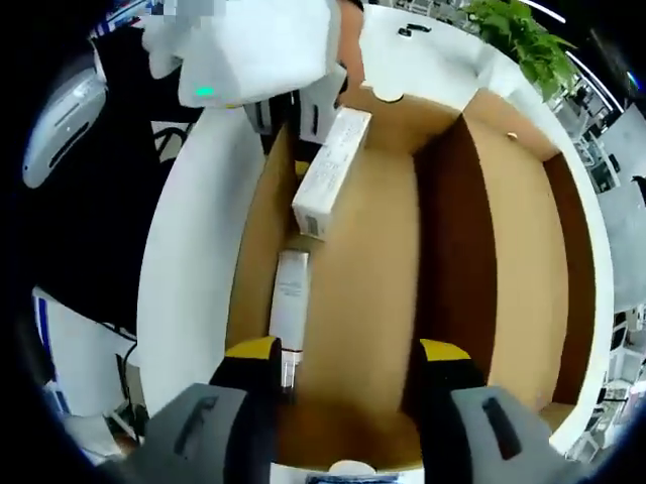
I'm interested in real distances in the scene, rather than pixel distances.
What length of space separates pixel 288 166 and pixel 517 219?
0.194 m

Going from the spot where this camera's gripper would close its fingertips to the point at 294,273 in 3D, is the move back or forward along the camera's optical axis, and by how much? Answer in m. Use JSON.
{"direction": "forward", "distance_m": 0.036}

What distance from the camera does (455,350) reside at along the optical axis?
0.299ft

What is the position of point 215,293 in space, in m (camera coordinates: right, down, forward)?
(-0.123, 0.049, 0.186)

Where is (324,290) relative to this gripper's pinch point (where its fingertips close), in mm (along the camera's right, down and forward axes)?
(-23, -14, 65)

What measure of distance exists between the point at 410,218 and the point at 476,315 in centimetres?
12.5

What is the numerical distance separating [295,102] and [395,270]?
0.563 feet

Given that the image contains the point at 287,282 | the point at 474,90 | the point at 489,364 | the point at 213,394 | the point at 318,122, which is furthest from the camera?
the point at 474,90

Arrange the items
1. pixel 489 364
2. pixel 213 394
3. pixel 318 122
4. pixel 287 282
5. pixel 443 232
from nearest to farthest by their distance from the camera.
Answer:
pixel 213 394 → pixel 489 364 → pixel 318 122 → pixel 287 282 → pixel 443 232

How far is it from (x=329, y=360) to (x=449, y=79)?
586mm

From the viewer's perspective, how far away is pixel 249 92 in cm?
6.1

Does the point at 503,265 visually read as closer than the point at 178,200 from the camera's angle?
Yes

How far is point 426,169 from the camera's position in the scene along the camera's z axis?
23.3 cm

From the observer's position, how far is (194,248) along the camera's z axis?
198 millimetres

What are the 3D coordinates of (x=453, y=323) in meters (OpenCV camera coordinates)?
(0.094, 0.063, 0.146)

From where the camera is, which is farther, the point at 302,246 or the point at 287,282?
the point at 302,246

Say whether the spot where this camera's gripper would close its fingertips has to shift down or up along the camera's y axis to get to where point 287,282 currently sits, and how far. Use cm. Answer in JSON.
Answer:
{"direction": "up", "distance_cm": 2.6}

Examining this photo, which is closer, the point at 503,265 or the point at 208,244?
the point at 503,265

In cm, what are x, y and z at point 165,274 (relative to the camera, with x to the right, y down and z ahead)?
(-20.1, 3.4, 18.7)

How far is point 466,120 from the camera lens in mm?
150

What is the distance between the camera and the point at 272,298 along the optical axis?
0.164m

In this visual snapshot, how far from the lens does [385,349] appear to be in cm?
17.9

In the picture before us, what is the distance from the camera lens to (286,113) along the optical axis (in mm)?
135

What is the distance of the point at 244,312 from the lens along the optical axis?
0.376 ft

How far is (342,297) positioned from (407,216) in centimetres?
10.8

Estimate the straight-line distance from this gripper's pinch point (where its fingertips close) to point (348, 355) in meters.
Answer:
0.067

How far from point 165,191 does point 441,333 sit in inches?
14.52
